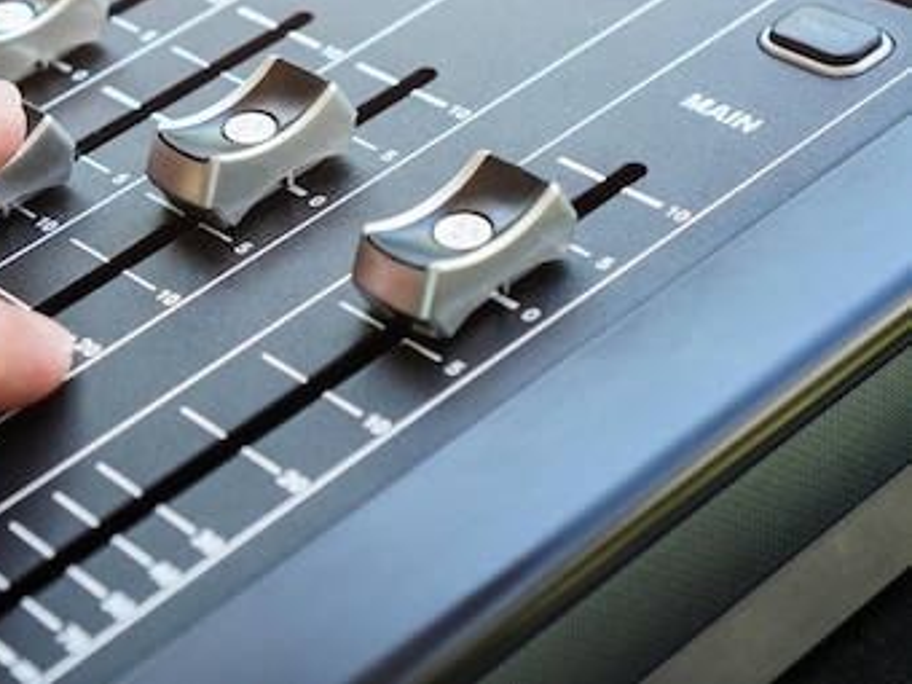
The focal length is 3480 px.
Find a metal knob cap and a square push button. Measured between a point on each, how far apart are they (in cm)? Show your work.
Metal knob cap: pixel (462, 245), depth ≈ 32.6 cm
Square push button: pixel (827, 41), depth ≈ 35.2 cm
Difference in the image plane ≈ 4.5 cm
Depth difference = 35.2 - 32.6 = 2.6 cm
Straight-line distance = √(difference in the image plane² + depth difference²) = √(4.5² + 2.6²) = 5.2 cm
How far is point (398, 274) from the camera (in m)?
0.32
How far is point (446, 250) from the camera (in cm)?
32.4
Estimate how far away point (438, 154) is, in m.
0.35
